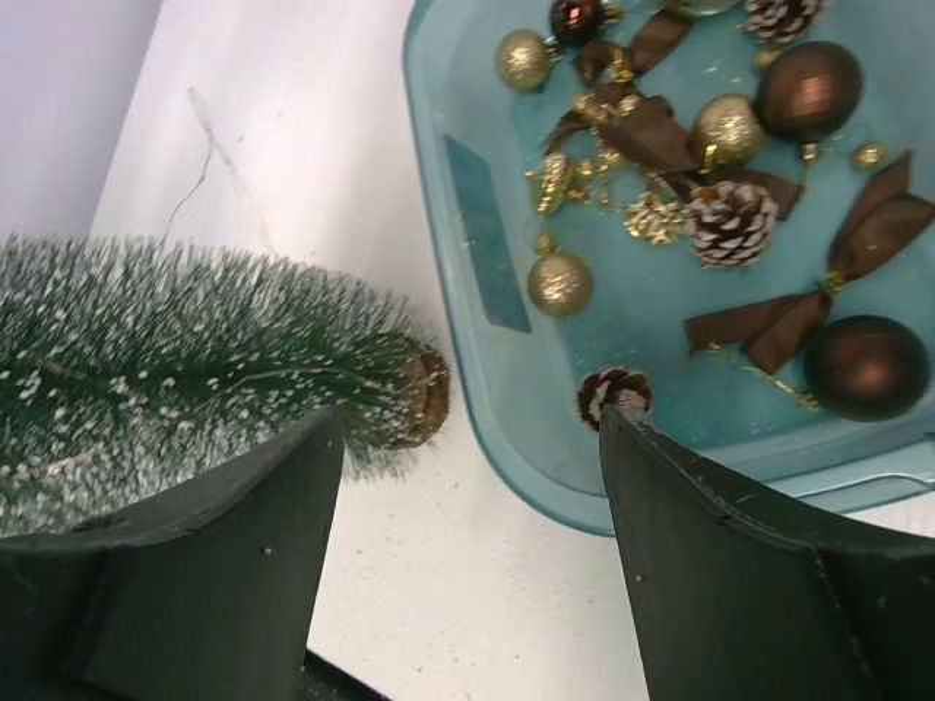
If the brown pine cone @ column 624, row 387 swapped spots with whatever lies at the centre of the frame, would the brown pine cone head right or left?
left
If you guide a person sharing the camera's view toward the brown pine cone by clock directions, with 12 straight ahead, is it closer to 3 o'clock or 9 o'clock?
3 o'clock
